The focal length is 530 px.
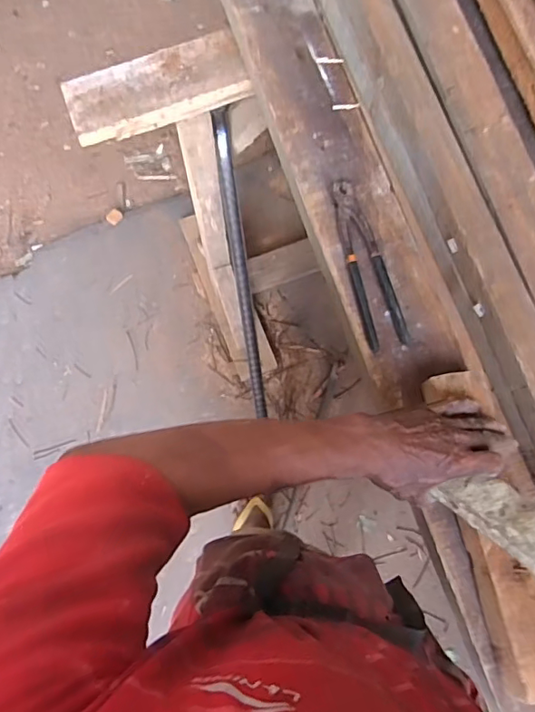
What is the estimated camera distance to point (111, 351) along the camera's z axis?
1.546 metres

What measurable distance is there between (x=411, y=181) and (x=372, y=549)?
3.209 feet

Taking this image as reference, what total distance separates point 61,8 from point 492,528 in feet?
7.219

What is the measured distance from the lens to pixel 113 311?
158.5cm

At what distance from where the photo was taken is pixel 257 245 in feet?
5.463

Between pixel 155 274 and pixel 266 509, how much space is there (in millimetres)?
762

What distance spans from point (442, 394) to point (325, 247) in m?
0.238

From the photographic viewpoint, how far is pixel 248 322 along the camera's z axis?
111.8 centimetres

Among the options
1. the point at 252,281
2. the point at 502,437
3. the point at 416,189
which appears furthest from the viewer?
the point at 252,281

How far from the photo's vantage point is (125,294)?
1595 millimetres

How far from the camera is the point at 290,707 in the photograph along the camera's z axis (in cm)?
22.1

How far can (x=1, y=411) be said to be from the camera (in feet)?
4.943

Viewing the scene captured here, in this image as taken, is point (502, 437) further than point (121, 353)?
No

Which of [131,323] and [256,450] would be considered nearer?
[256,450]

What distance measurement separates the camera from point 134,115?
2.613 ft

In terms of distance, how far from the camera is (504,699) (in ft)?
1.675

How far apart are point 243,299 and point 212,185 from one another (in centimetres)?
22.7

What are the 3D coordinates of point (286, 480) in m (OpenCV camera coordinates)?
(0.016, 0.104, 0.433)

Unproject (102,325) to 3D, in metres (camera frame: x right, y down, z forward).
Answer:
(-0.479, -0.086, 1.574)

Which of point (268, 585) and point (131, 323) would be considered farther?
point (131, 323)

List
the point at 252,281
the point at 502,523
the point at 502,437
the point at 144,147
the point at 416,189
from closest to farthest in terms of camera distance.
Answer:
the point at 502,523, the point at 502,437, the point at 416,189, the point at 252,281, the point at 144,147

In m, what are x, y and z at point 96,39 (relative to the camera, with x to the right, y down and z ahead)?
(-0.580, -1.077, 1.893)

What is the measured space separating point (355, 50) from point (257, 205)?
91.5 cm
